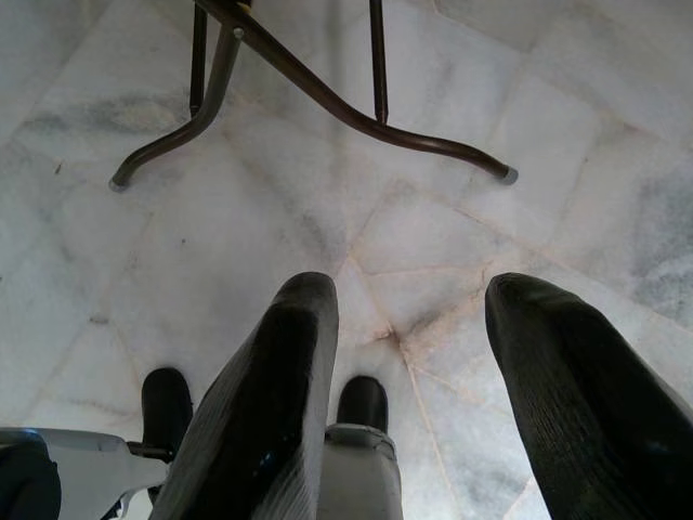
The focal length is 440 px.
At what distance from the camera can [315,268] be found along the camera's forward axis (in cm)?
68.5

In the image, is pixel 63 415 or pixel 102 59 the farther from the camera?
pixel 102 59

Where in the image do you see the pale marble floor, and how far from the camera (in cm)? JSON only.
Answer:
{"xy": [454, 130], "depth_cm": 71.4}

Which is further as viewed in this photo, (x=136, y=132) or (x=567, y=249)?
(x=136, y=132)

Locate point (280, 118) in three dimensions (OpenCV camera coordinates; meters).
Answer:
(-0.113, -0.237, 0.745)

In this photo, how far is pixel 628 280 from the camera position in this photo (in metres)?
0.64

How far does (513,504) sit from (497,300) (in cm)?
62.1

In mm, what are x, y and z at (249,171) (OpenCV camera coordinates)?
(-164, -143, 731)

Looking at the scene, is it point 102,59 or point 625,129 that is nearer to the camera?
point 625,129

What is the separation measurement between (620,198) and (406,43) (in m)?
0.43

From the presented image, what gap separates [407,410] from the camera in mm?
625

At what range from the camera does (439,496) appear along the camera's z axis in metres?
0.60

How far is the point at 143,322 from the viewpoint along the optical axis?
693mm

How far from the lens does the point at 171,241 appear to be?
71.7 centimetres

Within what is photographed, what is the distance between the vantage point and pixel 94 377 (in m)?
0.68

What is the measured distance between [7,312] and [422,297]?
2.223ft

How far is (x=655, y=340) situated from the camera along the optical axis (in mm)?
620

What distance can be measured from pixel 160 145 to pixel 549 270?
598 mm
